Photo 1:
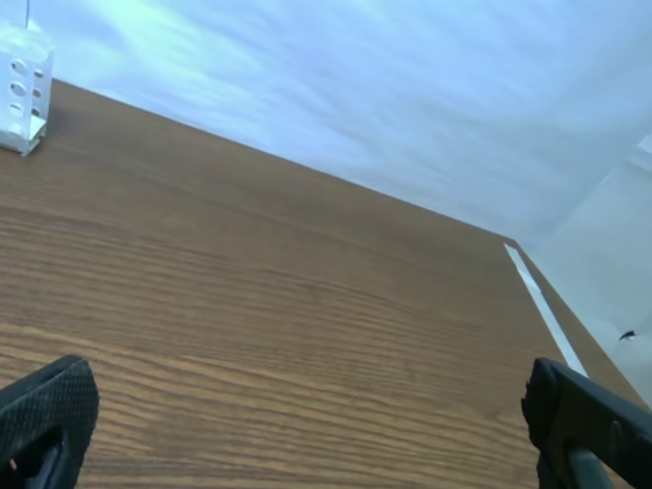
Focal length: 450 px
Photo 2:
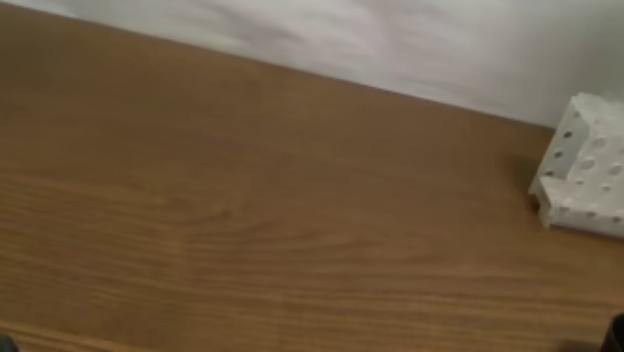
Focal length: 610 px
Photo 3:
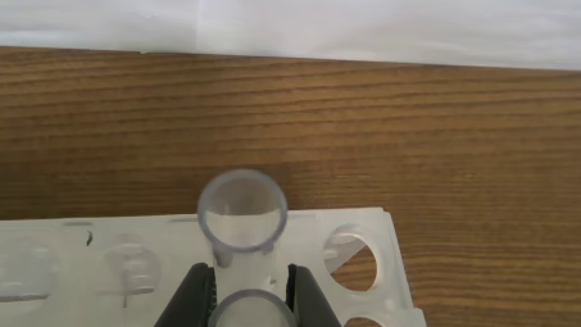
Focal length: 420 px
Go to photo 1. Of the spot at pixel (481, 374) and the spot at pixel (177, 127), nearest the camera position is the spot at pixel (481, 374).
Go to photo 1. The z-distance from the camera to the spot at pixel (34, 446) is 3.1 inches.
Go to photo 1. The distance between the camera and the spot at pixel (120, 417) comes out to 9.6 inches.
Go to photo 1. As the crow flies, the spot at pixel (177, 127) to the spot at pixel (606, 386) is 23.9 inches.
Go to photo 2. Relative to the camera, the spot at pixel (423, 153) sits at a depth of 21.4 inches.
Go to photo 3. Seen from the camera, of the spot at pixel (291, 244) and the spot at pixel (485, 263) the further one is the spot at pixel (485, 263).
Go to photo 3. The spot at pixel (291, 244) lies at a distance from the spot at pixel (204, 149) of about 4.8 inches.
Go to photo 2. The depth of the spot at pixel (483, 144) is 23.1 inches.
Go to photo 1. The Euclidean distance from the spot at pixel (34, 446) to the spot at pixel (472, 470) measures 12.7 inches.
